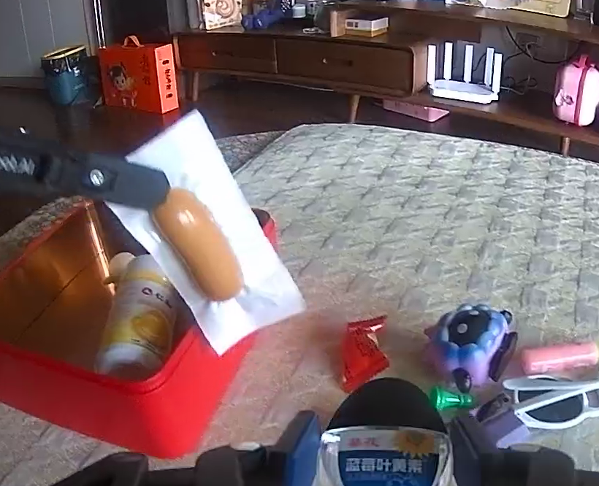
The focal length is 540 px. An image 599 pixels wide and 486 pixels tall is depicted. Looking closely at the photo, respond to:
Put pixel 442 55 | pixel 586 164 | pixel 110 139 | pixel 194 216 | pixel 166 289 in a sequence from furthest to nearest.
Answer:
pixel 110 139 > pixel 442 55 > pixel 586 164 > pixel 166 289 > pixel 194 216

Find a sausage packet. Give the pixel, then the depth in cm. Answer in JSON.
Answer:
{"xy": [209, 237], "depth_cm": 23.8}

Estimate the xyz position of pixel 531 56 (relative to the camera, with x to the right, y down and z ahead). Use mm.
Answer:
(822, -708, 1794)

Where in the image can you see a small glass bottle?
[380, 481]

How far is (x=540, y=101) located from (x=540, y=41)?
0.869 ft

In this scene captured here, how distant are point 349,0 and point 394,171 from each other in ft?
5.213

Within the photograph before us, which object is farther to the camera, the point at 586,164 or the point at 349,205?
the point at 586,164

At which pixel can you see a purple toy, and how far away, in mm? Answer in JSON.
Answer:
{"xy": [468, 339], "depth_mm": 297}

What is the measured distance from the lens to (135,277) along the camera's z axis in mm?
364

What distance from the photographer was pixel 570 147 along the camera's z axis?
171.4 centimetres

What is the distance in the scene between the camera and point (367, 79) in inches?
74.62

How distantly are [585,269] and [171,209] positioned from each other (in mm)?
349

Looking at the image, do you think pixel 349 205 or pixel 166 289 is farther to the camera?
pixel 349 205

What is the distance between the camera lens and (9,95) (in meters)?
3.262

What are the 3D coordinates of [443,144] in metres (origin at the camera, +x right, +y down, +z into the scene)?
(0.166, -0.118, 0.620)

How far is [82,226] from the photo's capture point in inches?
17.74

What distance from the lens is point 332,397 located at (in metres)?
0.327

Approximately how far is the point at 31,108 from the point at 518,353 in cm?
321.2

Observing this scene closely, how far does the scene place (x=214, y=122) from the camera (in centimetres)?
220.0

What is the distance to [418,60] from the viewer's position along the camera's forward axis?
5.846 ft

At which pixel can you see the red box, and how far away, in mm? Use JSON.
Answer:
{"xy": [106, 384], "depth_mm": 269}
